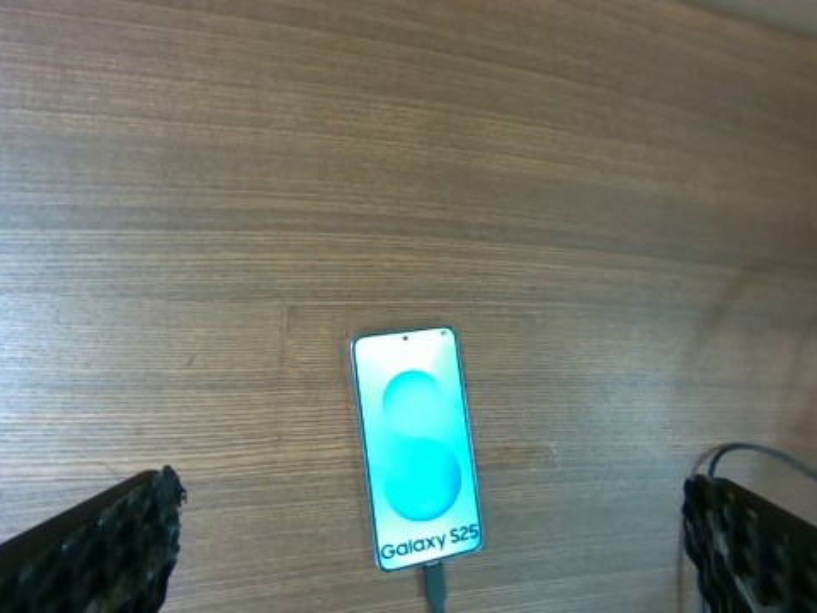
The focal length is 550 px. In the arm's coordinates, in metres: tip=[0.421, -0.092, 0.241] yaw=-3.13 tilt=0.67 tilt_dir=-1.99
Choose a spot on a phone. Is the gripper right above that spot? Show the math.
Phone: at (409, 368)
Where the gripper would land: (307, 421)
Offset right in the image ≈ 0.060 m
Offset up in the image ≈ 0.033 m
Image right, in the arm's axes = (cos(yaw), sin(yaw)) = (cos(-3.13), sin(-3.13)) = (-1.000, -0.012)
Image up, in the arm's axes = (-sin(yaw), cos(yaw)) = (0.012, -1.000)
Move = offset right × image right + offset up × image up = 0.060 × (-1.000, -0.012) + 0.033 × (0.012, -1.000) = (-0.060, -0.034) m
New position = tip + move = (0.421, -0.092) + (-0.060, -0.034) = (0.361, -0.126) m
Length of the move = √((-0.060)² + (-0.034)²) = 0.069 m
Lined up (within 0.02 m)? 0.069 ≥ 0.02, so no
